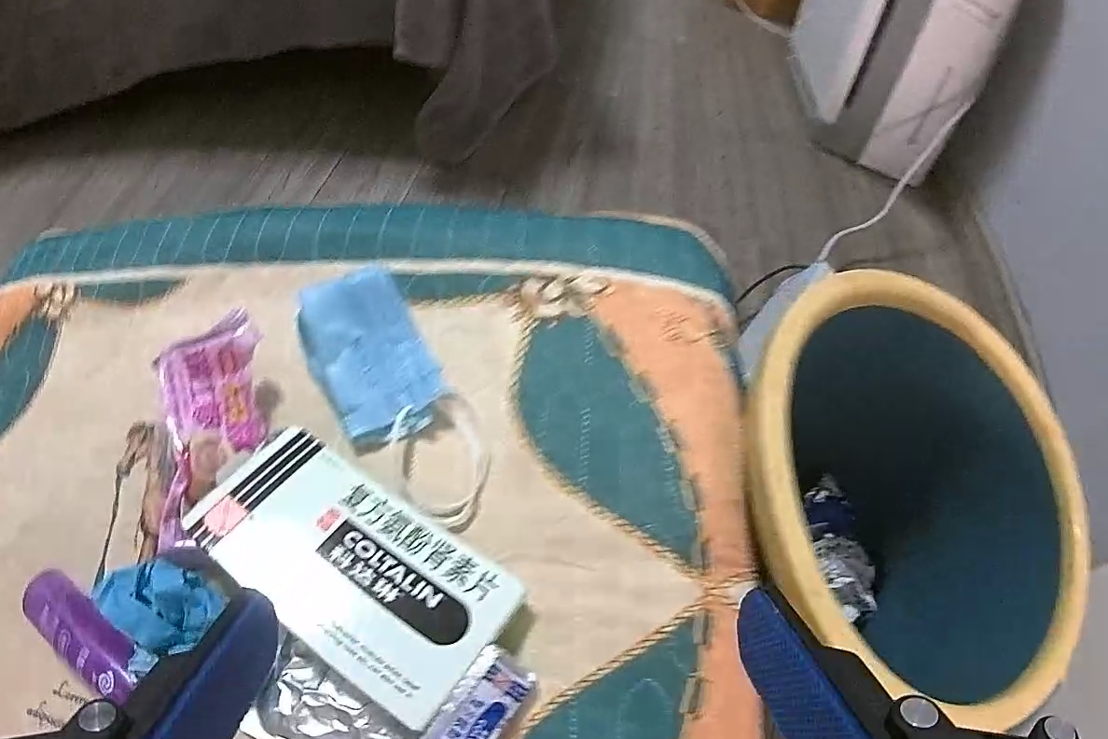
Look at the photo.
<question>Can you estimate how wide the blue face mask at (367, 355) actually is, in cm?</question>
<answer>Maybe 5.4 cm.</answer>
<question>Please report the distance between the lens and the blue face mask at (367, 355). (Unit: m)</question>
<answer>0.252 m.</answer>
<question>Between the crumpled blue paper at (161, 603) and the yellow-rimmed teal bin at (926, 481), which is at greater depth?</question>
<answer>That's the yellow-rimmed teal bin.</answer>
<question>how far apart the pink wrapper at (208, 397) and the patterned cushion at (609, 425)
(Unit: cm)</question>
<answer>Close to 18.6 cm.</answer>
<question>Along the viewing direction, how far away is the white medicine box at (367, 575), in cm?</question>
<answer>I'd say 20.3 cm.</answer>
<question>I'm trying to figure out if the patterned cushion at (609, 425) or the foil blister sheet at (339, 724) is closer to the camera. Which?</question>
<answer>The foil blister sheet is nearer the lens.</answer>
